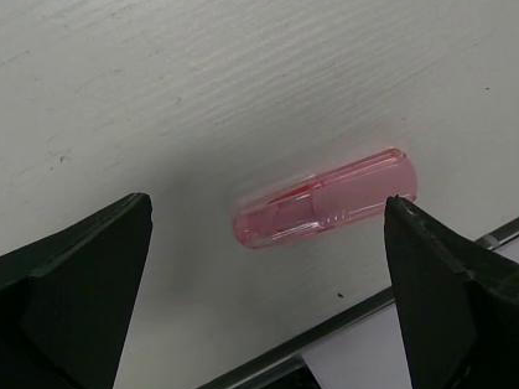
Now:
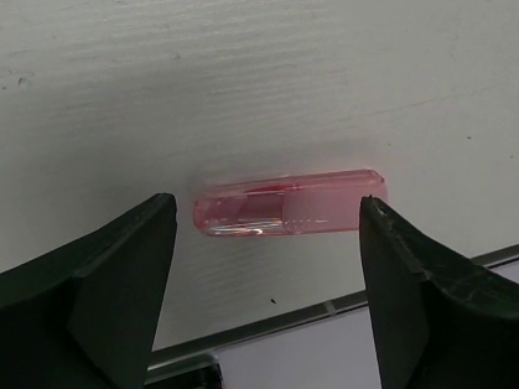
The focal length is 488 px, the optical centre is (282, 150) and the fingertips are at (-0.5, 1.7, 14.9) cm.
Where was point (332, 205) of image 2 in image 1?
[363, 191]
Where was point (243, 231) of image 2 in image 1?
[283, 237]
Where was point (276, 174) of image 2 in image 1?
[302, 177]
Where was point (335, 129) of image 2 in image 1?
[344, 120]
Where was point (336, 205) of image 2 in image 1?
[364, 191]
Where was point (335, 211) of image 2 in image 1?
[367, 197]
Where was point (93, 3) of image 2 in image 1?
[97, 78]
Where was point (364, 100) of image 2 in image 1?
[364, 85]
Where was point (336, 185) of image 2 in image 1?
[360, 172]
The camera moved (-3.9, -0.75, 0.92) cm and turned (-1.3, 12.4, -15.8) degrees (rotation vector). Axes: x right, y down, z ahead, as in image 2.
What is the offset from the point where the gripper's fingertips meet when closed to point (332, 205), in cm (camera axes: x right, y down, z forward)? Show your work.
In image 1: (363, 191)
Lens distortion: small
Corrected for the turn = (363, 191) rotated by (1.3, -12.4, 15.8) degrees = (245, 185)
Shift in x = 245 - 332 = -87 px
Pixels from centre = 245 - 282 = -37 px
Depth = (focal length × move right - pixels from centre × move ahead) / shift = (488 × (-3.9) - (-37) × 0.92) / (-87) = (-1903.2 - (-34.04)) / (-87) = -1869.16 / (-87) = 21.5 cm
Right of the camera = (x - centre x) × depth / focal length = (332 - 282) × 21.5 / 488 = 2.2 cm
Down from the camera = (y - centre y) × depth / focal length = (205 - 150) × 21.5 / 488 = 2.4 cm
From the fingertips = (right, down, depth) - fingertips = (2.2, 2.4, 21.5) - (-0.5, 1.7, 14.9) = (2.7, 0.7, 6.6) cm
Would the fingertips close on that exact spot? no
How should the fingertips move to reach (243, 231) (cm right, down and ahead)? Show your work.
In image 1: (283, 237)
Lens distortion: small
Corrected for the turn = (283, 237) rotated by (1.3, -12.4, 15.8) degrees = (154, 210)
Shift in x = 154 - 243 = -89 px
Pixels from centre = 154 - 282 = -128 px
Depth = (focal length × move right - pixels from centre × move ahead) / shift = (488 × (-3.9) - (-128) × 0.92) / (-89) = (-1903.2 - (-117.76)) / (-89) = -1785.44 / (-89) = 20.1 cm
Right of the camera = (x - centre x) × depth / focal length = (243 - 282) × 20.1 / 488 = -1.6 cm
Down from the camera = (y - centre y) × depth / focal length = (231 - 150) × 20.1 / 488 = 3.3 cm
From the fingertips = (right, down, depth) - fingertips = (-1.6, 3.3, 20.1) - (-0.5, 1.7, 14.9) = (-1.1, 1.6, 5.2) cm
Would the fingertips close on that exact spot? no
